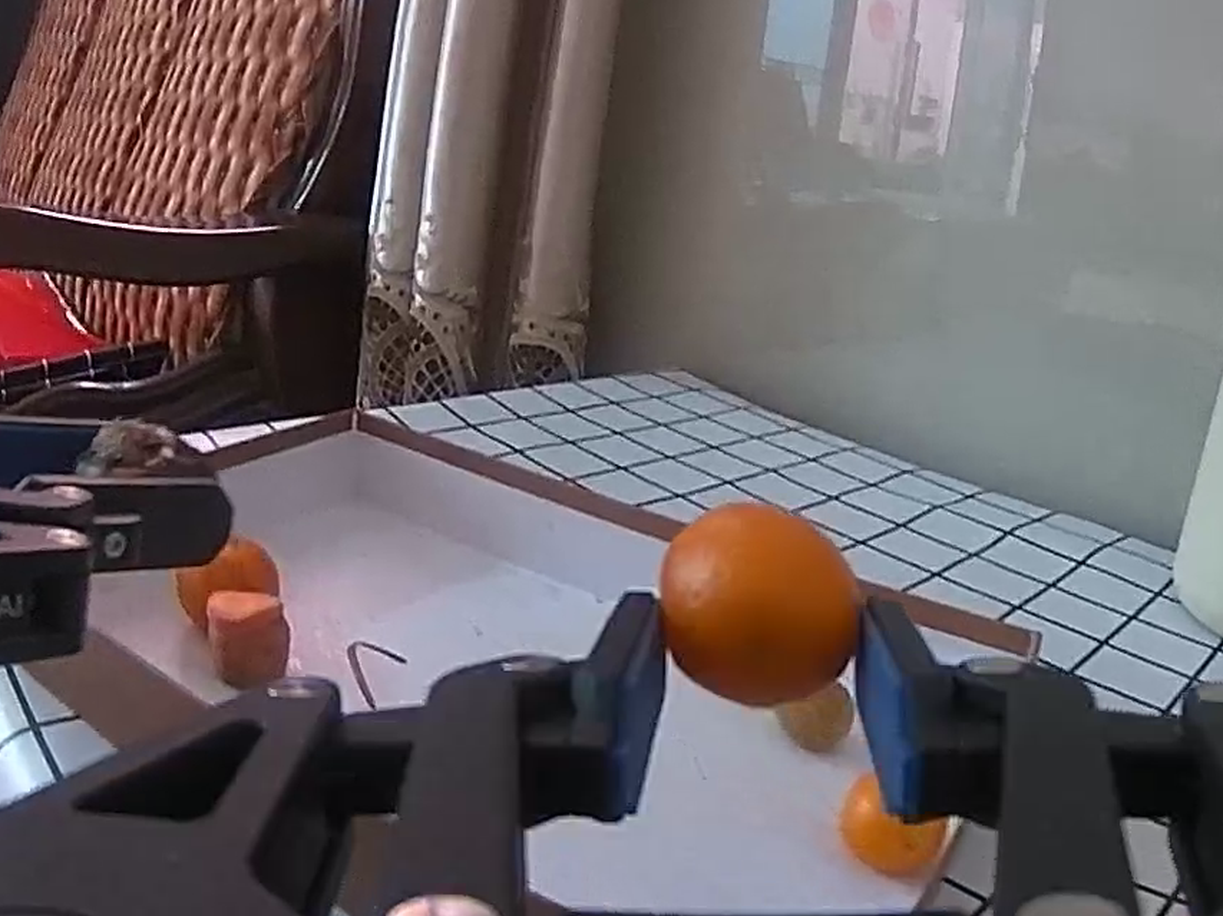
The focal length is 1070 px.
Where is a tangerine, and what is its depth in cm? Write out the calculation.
Position in the image: (759, 605)
Endpoints: (751, 705), (765, 505)
Apparent size = √((765 - 751)² + (705 - 505)²) = 200 px
Actual size ≈ 2.8 cm
Depth = focal length · actual size / apparent size = 1070 · 2.8 / 200 = 15.0 cm
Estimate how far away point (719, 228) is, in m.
0.821
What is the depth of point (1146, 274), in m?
0.612
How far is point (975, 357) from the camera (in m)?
0.690
